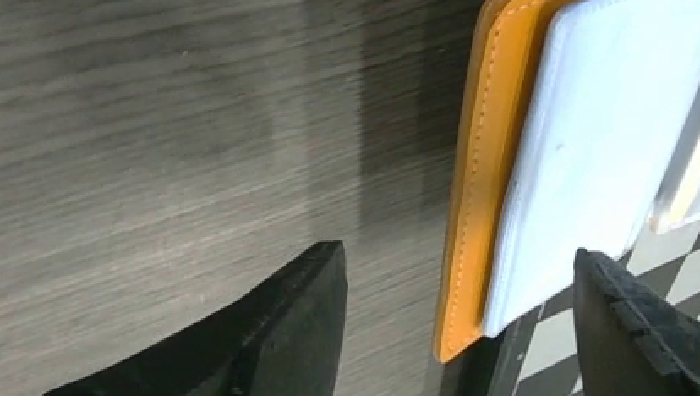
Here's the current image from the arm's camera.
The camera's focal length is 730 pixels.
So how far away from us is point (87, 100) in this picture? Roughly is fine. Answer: Around 14 centimetres.
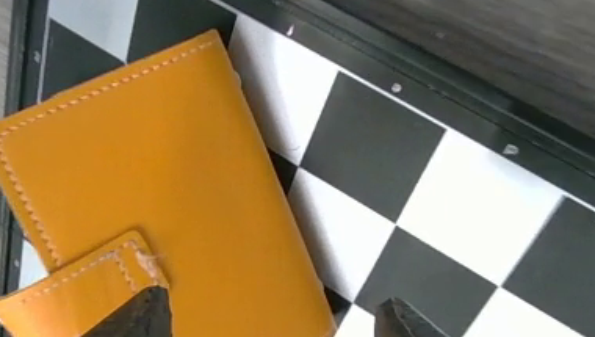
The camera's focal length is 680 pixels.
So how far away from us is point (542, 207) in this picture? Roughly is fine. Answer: Around 19 centimetres.
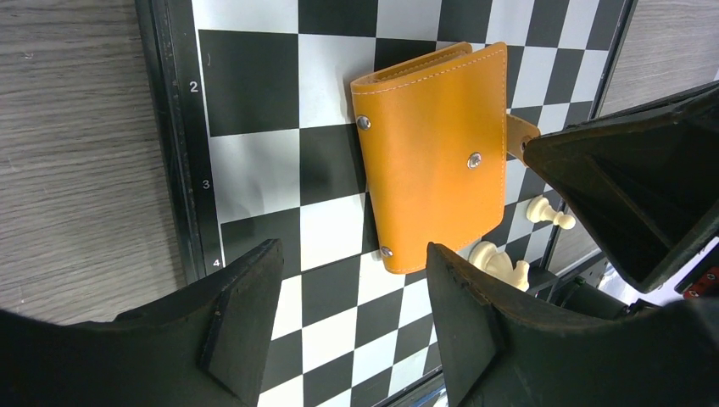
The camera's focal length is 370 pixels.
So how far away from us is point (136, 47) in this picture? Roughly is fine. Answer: Around 13 centimetres.
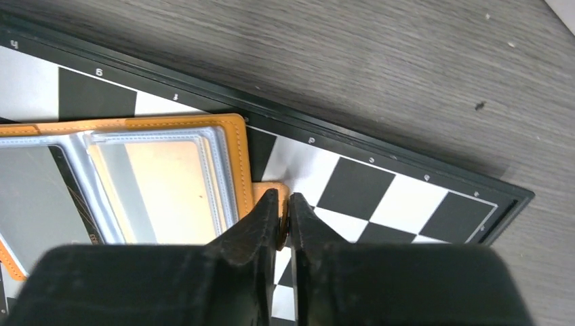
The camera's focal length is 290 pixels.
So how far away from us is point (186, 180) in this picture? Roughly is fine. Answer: Around 15 centimetres.
